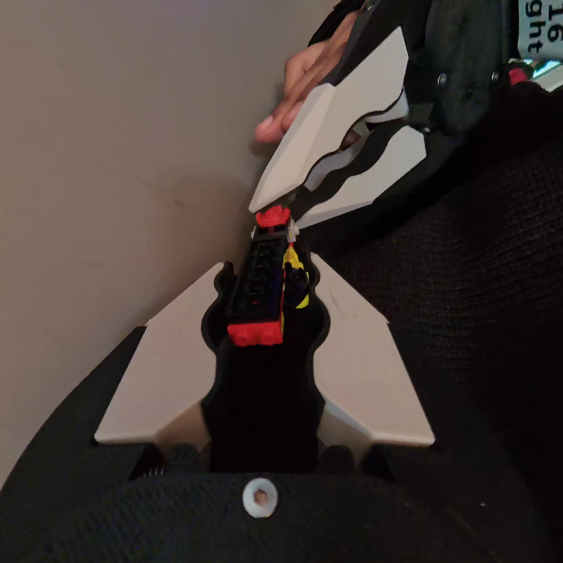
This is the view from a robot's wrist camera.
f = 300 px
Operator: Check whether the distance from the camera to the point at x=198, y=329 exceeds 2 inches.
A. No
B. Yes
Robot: B
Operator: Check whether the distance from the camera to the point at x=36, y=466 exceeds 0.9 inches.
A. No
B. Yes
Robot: B
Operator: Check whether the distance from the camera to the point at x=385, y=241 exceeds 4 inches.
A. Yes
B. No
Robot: A
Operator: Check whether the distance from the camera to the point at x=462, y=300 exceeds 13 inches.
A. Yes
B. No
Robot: B
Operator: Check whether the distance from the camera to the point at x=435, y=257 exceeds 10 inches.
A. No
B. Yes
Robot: A
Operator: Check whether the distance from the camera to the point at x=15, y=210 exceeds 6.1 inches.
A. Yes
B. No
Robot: B
